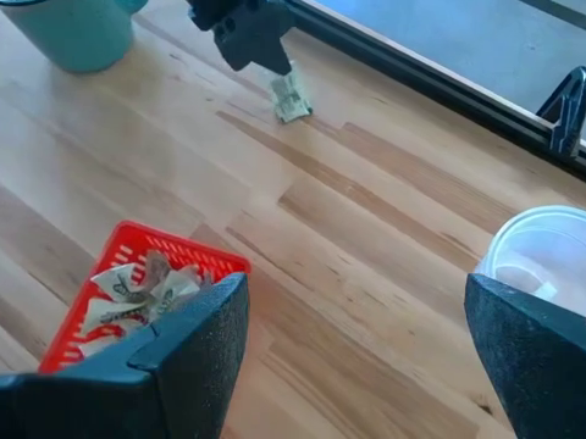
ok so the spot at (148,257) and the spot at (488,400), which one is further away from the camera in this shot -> spot at (148,257)
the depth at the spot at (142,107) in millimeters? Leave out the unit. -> 430
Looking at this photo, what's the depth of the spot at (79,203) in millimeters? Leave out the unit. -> 397
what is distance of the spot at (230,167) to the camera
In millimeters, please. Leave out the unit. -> 396
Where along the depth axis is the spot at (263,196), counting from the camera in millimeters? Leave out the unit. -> 381
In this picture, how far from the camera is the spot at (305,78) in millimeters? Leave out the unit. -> 424
